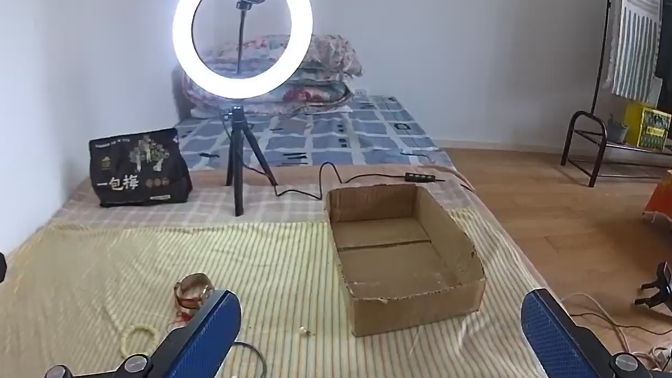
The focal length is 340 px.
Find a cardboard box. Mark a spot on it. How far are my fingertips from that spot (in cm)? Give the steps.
Where the fingertips would meet: pixel (384, 287), depth ~ 12.9 cm
Cardboard box: pixel (410, 266), depth ~ 47.7 cm
Ahead = object depth - fingertip depth = 47.7 - 12.9 = 34.8 cm
Right of the fingertips ~ 4.1 cm
Down from the fingertips ~ 6.7 cm
Straight-line distance = sqrt(ahead**2 + right**2 + down**2) = sqrt(34.8**2 + 4.1**2 + 6.7**2) = 35.7 cm
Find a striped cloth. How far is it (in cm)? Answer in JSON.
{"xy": [634, 17], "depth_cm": 133.2}
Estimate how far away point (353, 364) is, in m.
0.327
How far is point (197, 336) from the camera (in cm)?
7.7
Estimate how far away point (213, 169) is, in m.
0.756
